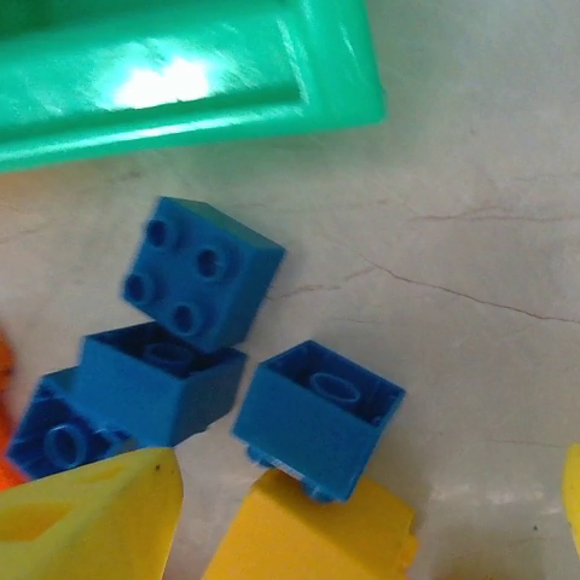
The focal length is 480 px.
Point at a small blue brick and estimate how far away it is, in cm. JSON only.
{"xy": [199, 278], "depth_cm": 11.8}
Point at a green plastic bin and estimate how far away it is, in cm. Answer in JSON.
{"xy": [86, 77], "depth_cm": 10.0}
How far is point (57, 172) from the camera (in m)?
0.155
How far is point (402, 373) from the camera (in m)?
0.130
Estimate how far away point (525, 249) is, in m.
0.119
